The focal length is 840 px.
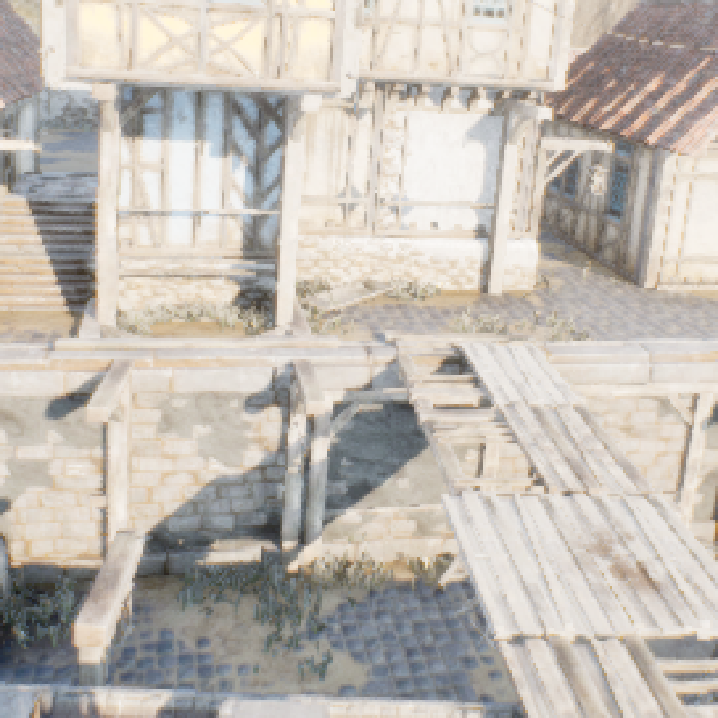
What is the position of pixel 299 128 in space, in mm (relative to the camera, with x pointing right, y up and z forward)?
(-880, 3427, 12018)

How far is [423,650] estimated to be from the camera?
12428mm

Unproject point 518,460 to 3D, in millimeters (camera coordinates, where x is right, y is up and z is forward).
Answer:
(2547, -1505, 14066)

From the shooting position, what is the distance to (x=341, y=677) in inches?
468

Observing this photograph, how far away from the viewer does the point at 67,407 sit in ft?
39.7

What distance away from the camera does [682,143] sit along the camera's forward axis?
15.7m

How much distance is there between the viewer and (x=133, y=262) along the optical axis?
13593 mm

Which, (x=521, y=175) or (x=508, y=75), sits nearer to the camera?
(x=508, y=75)

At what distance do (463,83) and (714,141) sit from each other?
5540 millimetres

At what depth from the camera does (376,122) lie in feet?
49.2

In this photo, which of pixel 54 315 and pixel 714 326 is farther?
pixel 714 326

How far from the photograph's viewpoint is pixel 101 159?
1184 cm

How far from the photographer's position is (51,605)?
12406mm

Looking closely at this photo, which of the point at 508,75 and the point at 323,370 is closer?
the point at 323,370

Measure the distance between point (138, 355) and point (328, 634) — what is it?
15.3 feet

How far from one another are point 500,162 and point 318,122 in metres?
3.52

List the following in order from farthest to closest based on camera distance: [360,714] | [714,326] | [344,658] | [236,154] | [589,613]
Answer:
[714,326]
[236,154]
[344,658]
[589,613]
[360,714]

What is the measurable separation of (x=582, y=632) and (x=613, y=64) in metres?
16.5

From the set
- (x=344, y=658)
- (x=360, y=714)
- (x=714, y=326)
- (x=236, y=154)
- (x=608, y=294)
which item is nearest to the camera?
(x=360, y=714)

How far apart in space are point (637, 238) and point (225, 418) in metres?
9.73

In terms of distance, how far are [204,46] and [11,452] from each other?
6.26 m

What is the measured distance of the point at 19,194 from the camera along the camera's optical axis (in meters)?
15.1

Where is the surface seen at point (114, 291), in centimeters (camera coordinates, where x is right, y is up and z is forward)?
(-367, 107, 1267)
